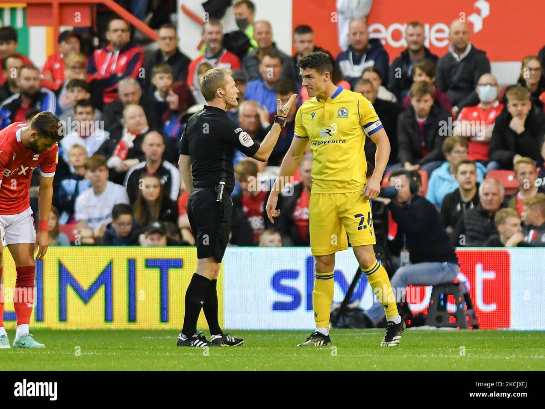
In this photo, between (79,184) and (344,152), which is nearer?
(344,152)

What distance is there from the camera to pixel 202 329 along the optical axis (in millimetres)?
10834

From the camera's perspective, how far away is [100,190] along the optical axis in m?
12.4

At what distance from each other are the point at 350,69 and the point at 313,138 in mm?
5347

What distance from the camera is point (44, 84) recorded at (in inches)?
543

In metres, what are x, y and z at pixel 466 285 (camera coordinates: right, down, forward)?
(2.18, 0.90, 10.50)

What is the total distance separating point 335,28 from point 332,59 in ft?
5.75

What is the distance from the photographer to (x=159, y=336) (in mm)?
9771

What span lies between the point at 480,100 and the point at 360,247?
17.8ft

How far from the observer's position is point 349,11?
13.4 m

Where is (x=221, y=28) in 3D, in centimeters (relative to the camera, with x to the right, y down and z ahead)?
(-72, -248, 1323)

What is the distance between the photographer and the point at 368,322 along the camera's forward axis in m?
10.6

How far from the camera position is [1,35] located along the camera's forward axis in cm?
1420

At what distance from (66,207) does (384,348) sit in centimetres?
651

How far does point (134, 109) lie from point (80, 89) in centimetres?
103

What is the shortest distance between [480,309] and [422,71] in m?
3.36

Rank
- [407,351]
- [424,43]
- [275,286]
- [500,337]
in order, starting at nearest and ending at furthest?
[407,351] → [500,337] → [275,286] → [424,43]

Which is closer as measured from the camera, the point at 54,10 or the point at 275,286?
the point at 275,286

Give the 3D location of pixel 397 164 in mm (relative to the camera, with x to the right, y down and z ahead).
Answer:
(1565, -494, 11738)

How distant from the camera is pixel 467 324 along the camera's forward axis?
10.3 meters

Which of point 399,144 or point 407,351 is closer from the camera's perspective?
point 407,351

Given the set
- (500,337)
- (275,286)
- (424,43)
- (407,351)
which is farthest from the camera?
(424,43)

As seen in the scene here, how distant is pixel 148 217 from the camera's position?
39.4 feet
